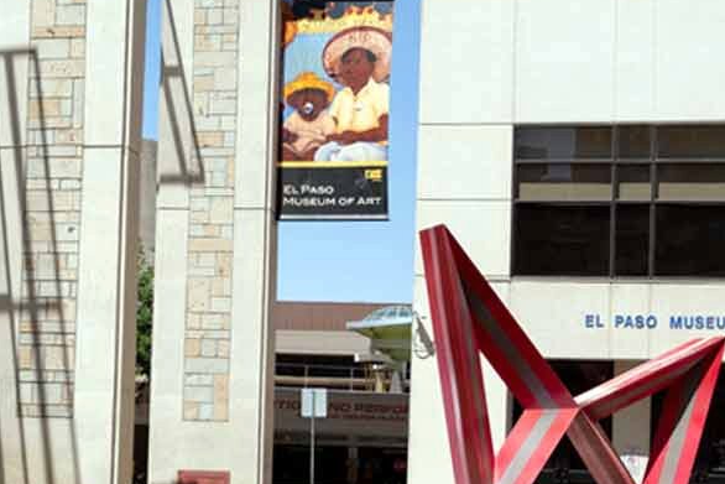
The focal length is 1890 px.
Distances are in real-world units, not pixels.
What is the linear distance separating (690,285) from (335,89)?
12080 millimetres

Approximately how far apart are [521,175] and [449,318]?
1113 cm

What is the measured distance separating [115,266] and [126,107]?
160 centimetres

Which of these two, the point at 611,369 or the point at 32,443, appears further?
the point at 611,369

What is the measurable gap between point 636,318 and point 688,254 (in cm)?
160

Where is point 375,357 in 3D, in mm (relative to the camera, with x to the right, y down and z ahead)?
(502, 4486, 73787)

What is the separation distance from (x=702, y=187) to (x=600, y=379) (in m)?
4.34

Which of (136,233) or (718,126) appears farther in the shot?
(718,126)

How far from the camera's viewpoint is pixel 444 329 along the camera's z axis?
26860 mm

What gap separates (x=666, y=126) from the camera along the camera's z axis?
37180 millimetres

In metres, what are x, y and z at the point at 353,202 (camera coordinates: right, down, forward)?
(-0.14, -0.57, 27.53)

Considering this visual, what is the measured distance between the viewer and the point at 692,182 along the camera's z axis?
122 ft

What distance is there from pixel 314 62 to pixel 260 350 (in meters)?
5.00

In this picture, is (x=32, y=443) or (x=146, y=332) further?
(x=146, y=332)

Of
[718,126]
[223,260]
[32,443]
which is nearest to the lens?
[32,443]

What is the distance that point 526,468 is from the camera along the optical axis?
28199 millimetres

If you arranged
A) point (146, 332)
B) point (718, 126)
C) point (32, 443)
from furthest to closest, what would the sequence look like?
point (146, 332), point (718, 126), point (32, 443)

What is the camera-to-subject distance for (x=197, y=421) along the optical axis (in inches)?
970

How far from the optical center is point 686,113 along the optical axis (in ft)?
121

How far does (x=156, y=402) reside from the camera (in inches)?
974

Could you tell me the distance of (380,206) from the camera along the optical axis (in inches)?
1083

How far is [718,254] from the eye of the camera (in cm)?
3697

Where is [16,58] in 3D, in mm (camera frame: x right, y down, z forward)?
(-3528, -1869, 19204)
